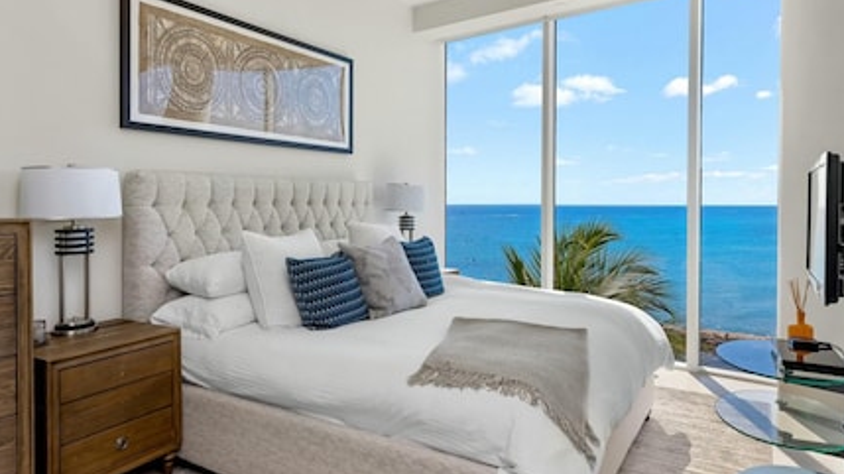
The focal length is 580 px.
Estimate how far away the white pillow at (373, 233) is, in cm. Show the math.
Opposite edges: (348, 233), (397, 234)
Real size ≈ 30.8 cm
Size in pixels = sqrt((397 - 348)^2 + (234 - 233)^2) = 49 px
Distance = focal length * real size / size in pixels = 580 * 30.8 / 49 = 364.6 cm
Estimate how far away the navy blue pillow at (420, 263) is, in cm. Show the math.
Opposite edges: (415, 238), (438, 296)
Real size ≈ 36.8 cm
Size in pixels = sqrt((438 - 415)^2 + (296 - 238)^2) = 62 px
Distance = focal length * real size / size in pixels = 580 * 36.8 / 62 = 344.3 cm
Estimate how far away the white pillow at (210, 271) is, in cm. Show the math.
Opposite edges: (167, 283), (243, 271)
Real size ≈ 36.0 cm
Size in pixels = sqrt((243 - 167)^2 + (283 - 271)^2) = 77 px
Distance = focal length * real size / size in pixels = 580 * 36.0 / 77 = 271.2 cm
